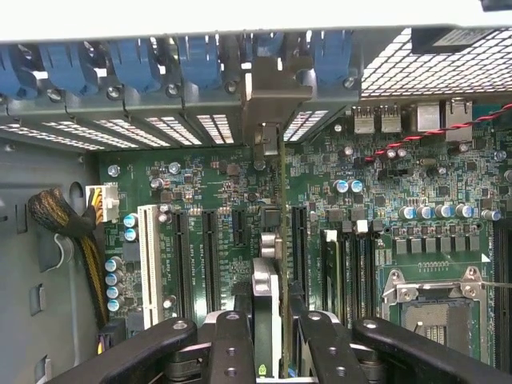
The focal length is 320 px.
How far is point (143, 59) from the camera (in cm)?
9.4
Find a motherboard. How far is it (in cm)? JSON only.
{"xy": [390, 242], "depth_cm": 22.2}
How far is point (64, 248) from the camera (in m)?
0.173
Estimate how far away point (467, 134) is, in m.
0.191
